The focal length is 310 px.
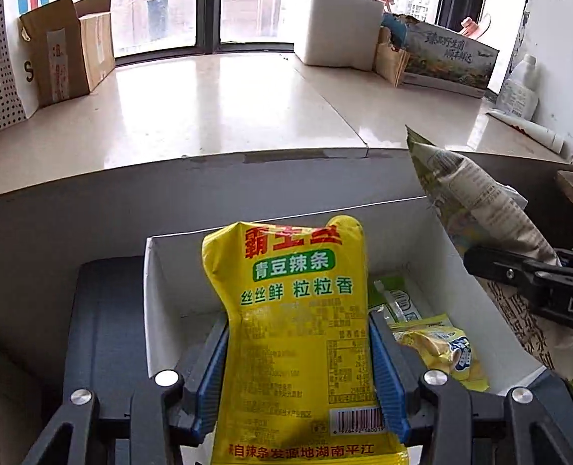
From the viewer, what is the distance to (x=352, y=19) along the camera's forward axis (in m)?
0.529

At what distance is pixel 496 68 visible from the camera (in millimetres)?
611

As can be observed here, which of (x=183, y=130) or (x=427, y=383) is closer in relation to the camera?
(x=427, y=383)

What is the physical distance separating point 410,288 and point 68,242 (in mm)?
432

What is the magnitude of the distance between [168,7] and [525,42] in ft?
2.977

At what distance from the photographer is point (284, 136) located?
1.110 feet

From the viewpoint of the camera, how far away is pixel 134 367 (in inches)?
10.24

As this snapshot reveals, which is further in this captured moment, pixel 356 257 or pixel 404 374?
pixel 356 257

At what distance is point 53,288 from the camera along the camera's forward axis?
35.6 centimetres

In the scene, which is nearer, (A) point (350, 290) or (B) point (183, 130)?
(A) point (350, 290)

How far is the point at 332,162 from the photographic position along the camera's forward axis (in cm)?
33.7

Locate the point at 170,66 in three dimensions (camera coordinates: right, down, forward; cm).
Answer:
(-26.4, -37.1, 57.8)

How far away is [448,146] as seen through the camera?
0.372m

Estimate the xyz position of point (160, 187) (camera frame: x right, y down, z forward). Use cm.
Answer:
(-13.6, -4.8, 30.8)

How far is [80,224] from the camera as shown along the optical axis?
0.306 metres

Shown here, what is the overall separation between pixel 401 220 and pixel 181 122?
289mm

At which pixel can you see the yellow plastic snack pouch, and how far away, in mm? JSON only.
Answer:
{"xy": [303, 343], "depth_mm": 106}

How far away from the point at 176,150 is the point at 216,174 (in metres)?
0.053
